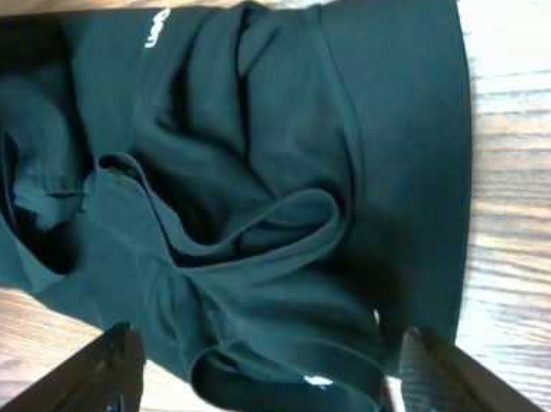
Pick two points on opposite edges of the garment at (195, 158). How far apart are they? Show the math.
True size ≈ 21.0 cm
Edges: (195, 7), (195, 389)
Size in pixels = 389 − 7 = 382 px
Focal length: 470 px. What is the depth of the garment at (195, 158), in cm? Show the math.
Depth = focal length × true size / size in pixels = 470 × 21.0 / 382 = 25.8 cm
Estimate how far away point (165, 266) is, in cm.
29.0
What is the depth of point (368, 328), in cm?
21.3
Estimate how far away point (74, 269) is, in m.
0.333
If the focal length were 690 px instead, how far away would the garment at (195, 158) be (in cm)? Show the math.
Depth = focal length × true size / size in pixels = 690 × 21.0 / 382 = 37.9 cm
